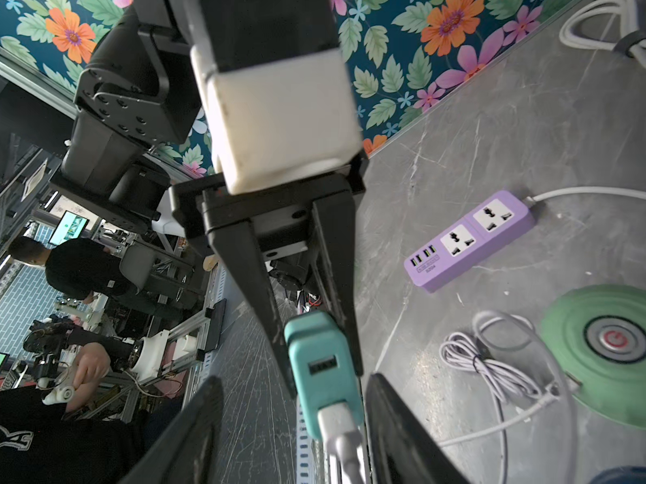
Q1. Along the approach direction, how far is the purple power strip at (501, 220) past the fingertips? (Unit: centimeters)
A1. 25.4 cm

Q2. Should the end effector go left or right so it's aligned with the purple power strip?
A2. right

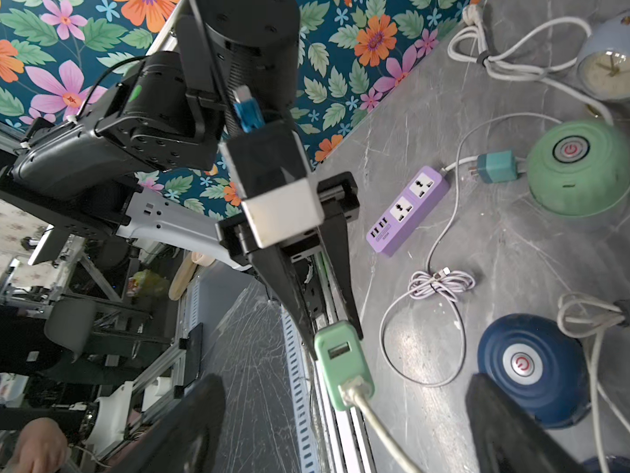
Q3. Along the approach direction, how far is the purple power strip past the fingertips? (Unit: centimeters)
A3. 39.3 cm

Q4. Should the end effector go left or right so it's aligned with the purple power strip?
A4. right

